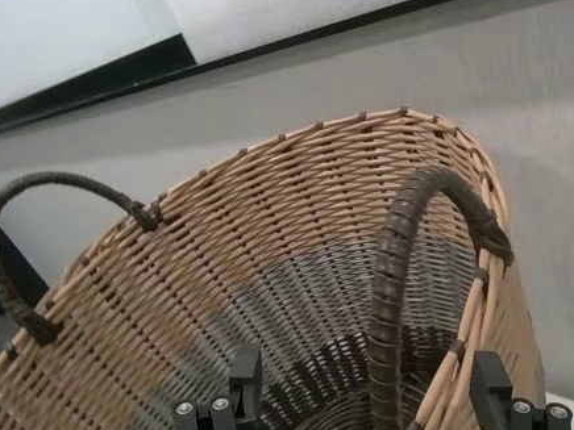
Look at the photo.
- Is the spot at (154, 259) out past 1000 millimetres from the camera? (yes/no)
- No.
- Does the spot at (448, 17) fall at a range of less than 700 millimetres from the camera? (yes/no)
- Yes.
- Is the spot at (449, 159) further away from the camera than the spot at (233, 205)? (yes/no)
- No.
- At what distance from the camera does the spot at (70, 119) appear?
- 1152 millimetres, roughly.
- How far back from the lens is the spot at (361, 187)?
- Its depth is about 499 millimetres.
- Please report the distance between the lens and the spot at (162, 234).
- It's roughly 486 millimetres from the lens.
- Can you estimate how far the spot at (361, 187) is from the spot at (154, 259)?
- About 204 millimetres.
